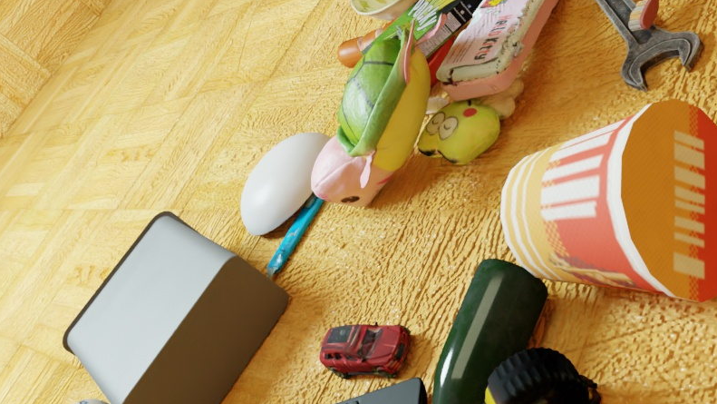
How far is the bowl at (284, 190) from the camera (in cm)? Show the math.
Edges: (326, 135), (247, 232)
True size ≈ 14.9 cm
Apparent size = √((326 - 247)² + (232 - 135)²) = 125 px
Focal length ≈ 830 px
Distance = focal length × true size / apparent size = 830 × 14.9 / 125 = 98.9 cm
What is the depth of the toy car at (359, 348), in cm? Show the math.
Edges: (319, 351), (408, 351)
True size ≈ 7.5 cm
Apparent size = 408 - 319 = 89 px
Distance = focal length × true size / apparent size = 830 × 7.5 / 89 = 69.9 cm
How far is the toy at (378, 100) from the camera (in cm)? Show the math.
Edges: (411, 15), (335, 203)
True size ≈ 20.1 cm
Apparent size = √((411 - 335)² + (203 - 15)²) = 203 px
Distance = focal length × true size / apparent size = 830 × 20.1 / 203 = 82.2 cm
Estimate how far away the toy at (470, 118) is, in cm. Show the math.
Edges: (418, 151), (522, 80)
True size ≈ 12.2 cm
Apparent size = √((522 - 418)² + (151 - 80)²) = 126 px
Distance = focal length × true size / apparent size = 830 × 12.2 / 126 = 80.4 cm
